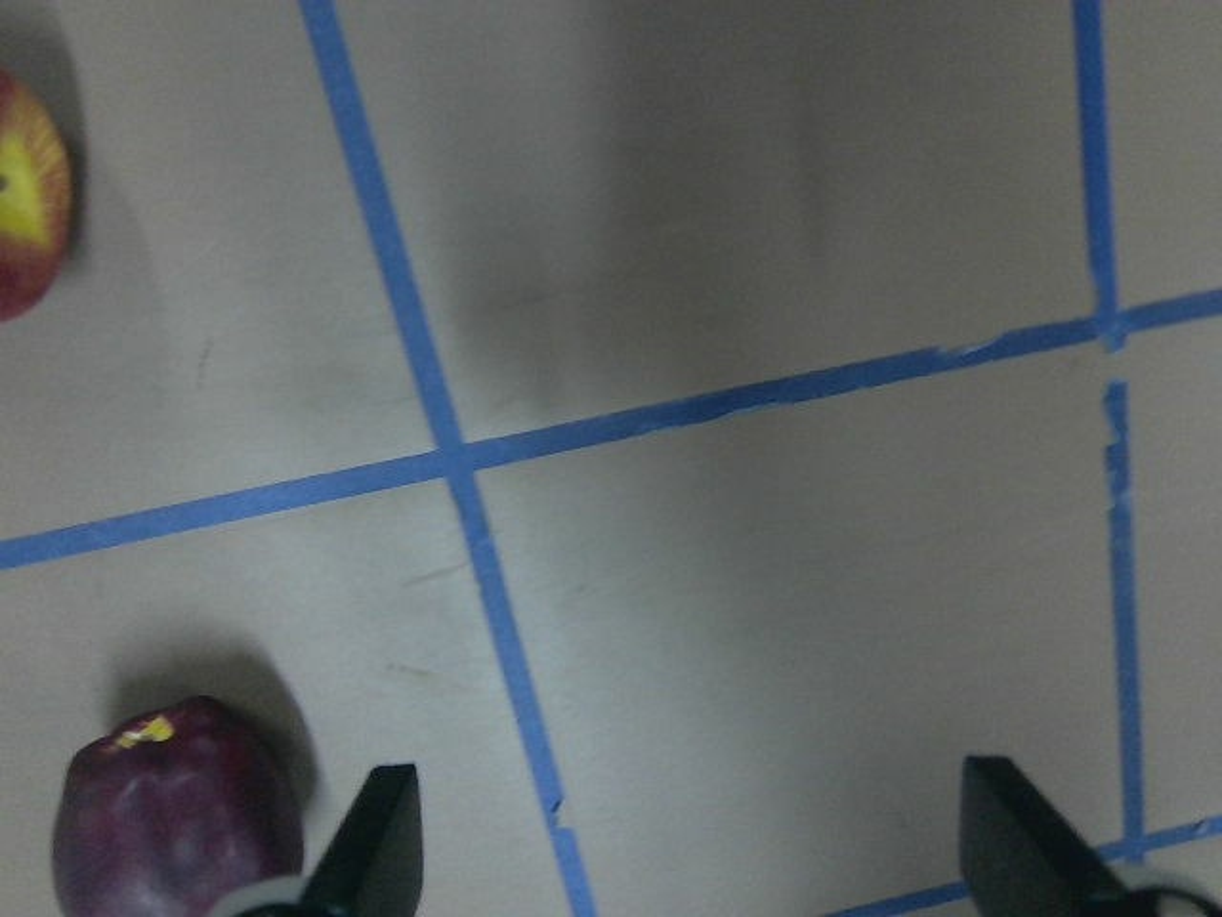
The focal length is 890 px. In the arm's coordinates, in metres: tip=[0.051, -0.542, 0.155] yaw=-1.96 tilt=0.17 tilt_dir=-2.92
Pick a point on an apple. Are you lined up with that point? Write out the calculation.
Apple: at (35, 180)
Going straight down, the gripper lands at: (608, 511)
Offset right in the picture: about -0.157 m
Offset up in the picture: about 0.115 m
Picture right, in the arm's axes = (cos(yaw), sin(yaw)) = (cos(-1.96), sin(-1.96)) = (-0.379, -0.925)
Picture up, in the arm's axes = (-sin(yaw), cos(yaw)) = (0.925, -0.379)
Move = offset right * picture right + offset up * picture up = -0.157 * (-0.379, -0.925) + 0.115 * (0.925, -0.379) = (0.166, 0.102) m
New position = tip + move = (0.051, -0.542) + (0.166, 0.102) = (0.217, -0.440) m
Length of the move = sqrt(0.166^2 + 0.102^2) = 0.195 m
Lined up (within 0.02 m)? 0.195 >= 0.02, so no
